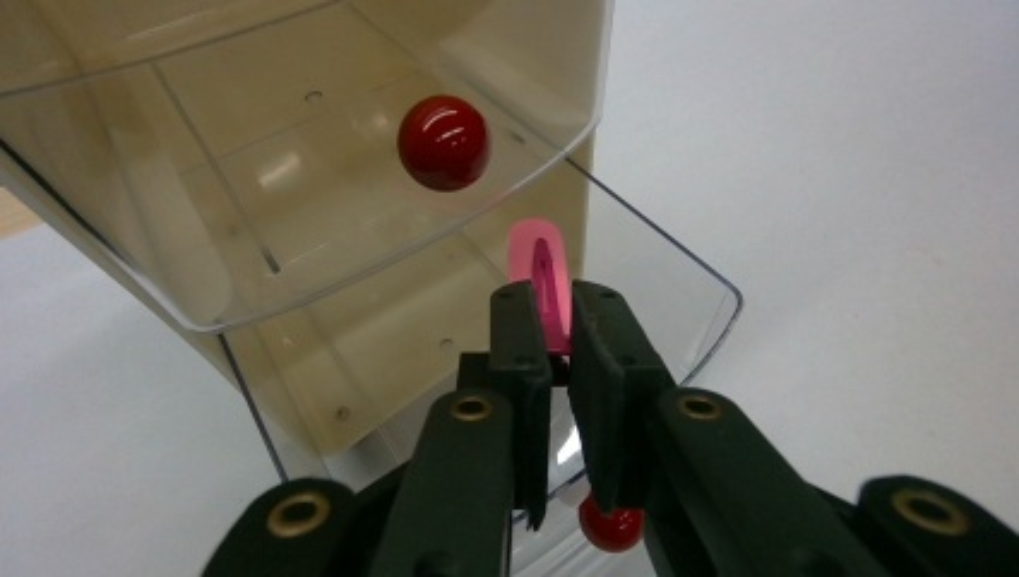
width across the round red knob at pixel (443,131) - 1.6 cm
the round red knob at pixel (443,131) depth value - 9.2 cm
